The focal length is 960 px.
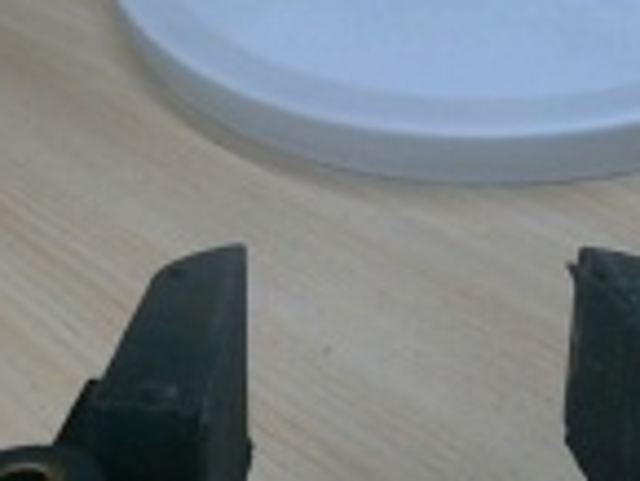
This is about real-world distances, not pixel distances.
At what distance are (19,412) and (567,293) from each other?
0.098 m

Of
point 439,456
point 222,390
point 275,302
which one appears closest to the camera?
point 222,390

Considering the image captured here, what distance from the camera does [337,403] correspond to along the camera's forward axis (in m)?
0.159

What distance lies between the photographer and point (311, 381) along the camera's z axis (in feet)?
0.533

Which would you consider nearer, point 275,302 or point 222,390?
point 222,390

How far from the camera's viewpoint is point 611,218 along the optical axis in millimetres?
173

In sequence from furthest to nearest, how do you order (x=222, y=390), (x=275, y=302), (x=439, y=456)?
1. (x=275, y=302)
2. (x=439, y=456)
3. (x=222, y=390)

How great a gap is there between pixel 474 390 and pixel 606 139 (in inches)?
2.09

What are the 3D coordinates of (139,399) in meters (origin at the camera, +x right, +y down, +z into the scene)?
(-0.014, 0.012, 0.072)

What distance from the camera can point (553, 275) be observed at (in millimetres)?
168

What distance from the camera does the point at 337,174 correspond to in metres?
0.192

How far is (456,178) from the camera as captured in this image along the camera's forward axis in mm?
183

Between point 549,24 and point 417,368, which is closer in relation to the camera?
point 417,368

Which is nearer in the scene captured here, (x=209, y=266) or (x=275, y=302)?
(x=209, y=266)

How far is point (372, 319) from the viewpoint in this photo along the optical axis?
0.169 m

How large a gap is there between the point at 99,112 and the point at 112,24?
0.031 meters

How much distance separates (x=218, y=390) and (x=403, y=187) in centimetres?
11.3

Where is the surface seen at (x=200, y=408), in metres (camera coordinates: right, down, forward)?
(-0.009, 0.013, 0.072)

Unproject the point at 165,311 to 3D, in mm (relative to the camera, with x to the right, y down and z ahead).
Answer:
(-14, 6, 86)

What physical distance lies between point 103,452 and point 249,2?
0.159 m

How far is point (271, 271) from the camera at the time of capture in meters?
0.179

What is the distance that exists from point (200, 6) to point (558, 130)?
89mm

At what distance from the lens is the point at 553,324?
0.161 m
